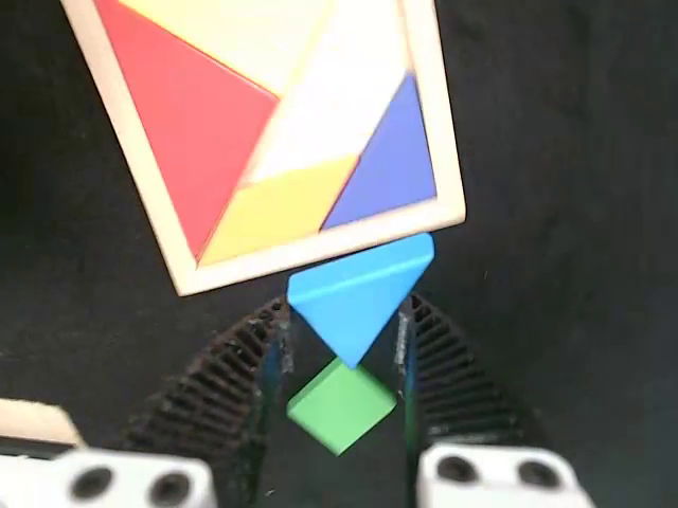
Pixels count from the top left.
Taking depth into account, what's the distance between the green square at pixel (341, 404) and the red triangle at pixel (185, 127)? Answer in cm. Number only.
13.8

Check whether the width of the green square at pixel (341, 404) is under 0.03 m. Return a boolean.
false

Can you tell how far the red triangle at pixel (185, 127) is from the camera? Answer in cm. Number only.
17.6

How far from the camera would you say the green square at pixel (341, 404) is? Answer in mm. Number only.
223

